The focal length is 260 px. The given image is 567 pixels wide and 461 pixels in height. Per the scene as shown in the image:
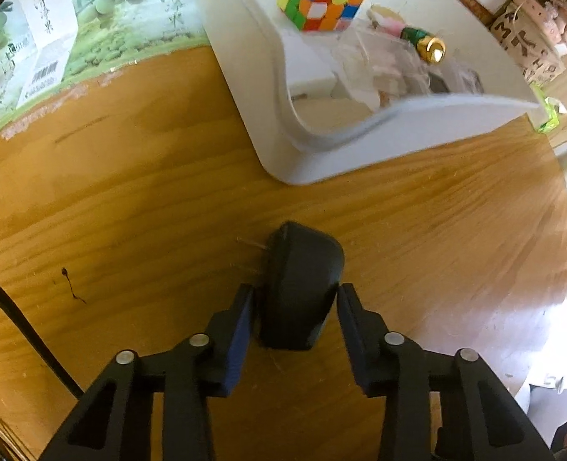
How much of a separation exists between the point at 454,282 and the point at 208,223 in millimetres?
178

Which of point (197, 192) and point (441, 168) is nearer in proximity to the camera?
point (197, 192)

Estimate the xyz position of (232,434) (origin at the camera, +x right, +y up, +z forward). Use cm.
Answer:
(-3.0, -11.4, 10.8)

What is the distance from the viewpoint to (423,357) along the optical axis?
0.06 m

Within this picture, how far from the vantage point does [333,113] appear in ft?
0.46

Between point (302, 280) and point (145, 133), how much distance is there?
0.419ft

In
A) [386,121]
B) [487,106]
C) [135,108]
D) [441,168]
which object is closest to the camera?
[386,121]

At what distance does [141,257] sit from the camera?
4.73 inches

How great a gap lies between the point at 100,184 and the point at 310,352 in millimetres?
155

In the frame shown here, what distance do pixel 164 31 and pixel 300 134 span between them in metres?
0.19

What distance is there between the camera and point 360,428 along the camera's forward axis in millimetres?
122

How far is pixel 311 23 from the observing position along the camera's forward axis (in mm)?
172

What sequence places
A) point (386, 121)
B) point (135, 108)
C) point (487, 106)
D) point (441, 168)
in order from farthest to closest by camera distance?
point (441, 168) → point (135, 108) → point (487, 106) → point (386, 121)

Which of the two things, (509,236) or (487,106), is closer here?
(487,106)

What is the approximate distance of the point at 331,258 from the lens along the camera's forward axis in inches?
4.54

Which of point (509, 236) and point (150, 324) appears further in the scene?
point (509, 236)

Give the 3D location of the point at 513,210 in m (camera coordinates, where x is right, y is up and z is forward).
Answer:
(0.264, 0.021, 0.206)

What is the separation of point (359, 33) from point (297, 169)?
0.483 feet

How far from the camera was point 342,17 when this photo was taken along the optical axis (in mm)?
173

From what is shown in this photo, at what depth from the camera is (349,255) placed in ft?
0.48

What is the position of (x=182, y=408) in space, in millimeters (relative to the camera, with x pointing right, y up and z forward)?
(-26, -45, 50)

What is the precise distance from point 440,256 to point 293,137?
144 millimetres

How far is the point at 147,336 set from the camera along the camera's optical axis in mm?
112
